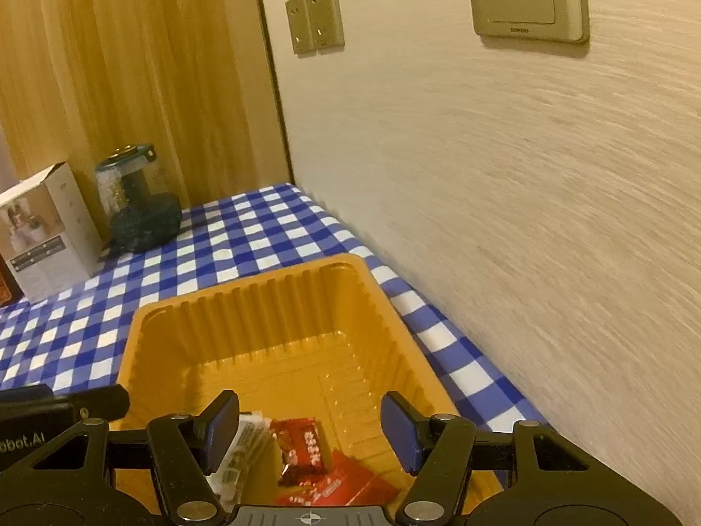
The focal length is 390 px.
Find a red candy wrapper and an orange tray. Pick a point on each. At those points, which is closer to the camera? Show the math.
Red candy wrapper: pixel (303, 468), depth ≈ 24.0 cm
Orange tray: pixel (312, 339), depth ≈ 36.0 cm
Comparison: 24.0 < 36.0
Answer: red candy wrapper
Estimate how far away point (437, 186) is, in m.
0.30
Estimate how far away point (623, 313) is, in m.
0.16
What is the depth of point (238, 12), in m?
0.52
